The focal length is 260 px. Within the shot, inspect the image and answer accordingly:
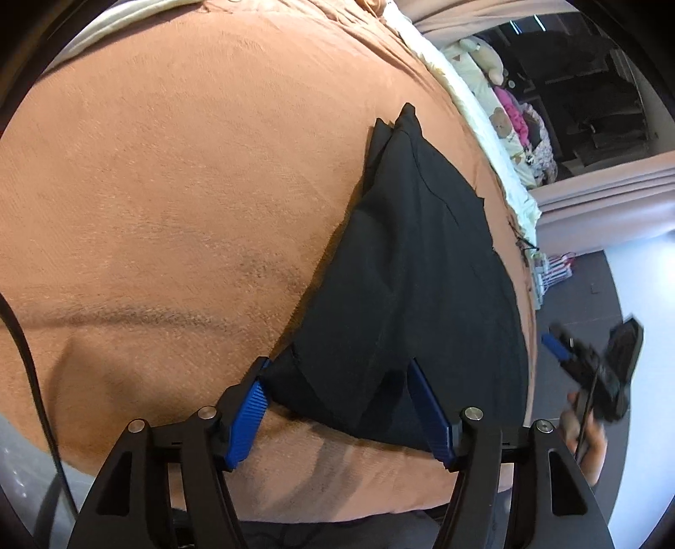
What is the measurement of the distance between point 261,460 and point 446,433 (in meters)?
0.087

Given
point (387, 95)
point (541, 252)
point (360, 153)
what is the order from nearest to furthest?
1. point (360, 153)
2. point (387, 95)
3. point (541, 252)

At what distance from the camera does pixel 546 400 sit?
1180mm

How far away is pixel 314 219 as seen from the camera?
0.154 meters

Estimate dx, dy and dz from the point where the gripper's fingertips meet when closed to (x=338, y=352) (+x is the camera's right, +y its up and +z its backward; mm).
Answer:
(0, 6, 11)

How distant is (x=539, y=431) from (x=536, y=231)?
2.031 meters

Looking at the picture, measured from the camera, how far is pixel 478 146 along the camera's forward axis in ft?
2.355

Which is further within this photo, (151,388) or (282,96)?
(282,96)

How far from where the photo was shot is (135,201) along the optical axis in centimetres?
8.2

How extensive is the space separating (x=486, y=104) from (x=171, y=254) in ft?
5.781

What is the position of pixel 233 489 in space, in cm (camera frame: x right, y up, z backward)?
(-5.0, -9.4, -8.8)

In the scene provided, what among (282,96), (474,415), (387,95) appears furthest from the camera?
(387,95)

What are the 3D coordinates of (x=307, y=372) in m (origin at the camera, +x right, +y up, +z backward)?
(-0.014, -0.035, -0.109)

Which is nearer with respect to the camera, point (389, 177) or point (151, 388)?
point (151, 388)

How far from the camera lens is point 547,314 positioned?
148.5 cm

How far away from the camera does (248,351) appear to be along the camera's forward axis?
0.359 feet

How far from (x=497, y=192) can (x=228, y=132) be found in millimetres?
936

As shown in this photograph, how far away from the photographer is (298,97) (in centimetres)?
16.6

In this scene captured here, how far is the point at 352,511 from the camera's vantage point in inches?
5.08

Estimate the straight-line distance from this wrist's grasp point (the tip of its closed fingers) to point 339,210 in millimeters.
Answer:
100

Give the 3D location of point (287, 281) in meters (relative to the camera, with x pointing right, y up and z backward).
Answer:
(-0.027, 0.005, -0.132)

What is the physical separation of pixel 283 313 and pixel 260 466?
0.259 feet

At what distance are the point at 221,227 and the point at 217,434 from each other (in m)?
0.090

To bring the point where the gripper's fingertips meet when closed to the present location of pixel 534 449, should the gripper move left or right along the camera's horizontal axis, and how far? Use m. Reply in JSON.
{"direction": "right", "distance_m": 0.058}

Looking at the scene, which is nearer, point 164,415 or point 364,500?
point 164,415

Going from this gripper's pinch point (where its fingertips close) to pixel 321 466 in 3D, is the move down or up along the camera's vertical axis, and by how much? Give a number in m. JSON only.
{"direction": "down", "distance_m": 0.064}

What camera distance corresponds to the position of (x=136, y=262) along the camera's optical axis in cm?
8.0
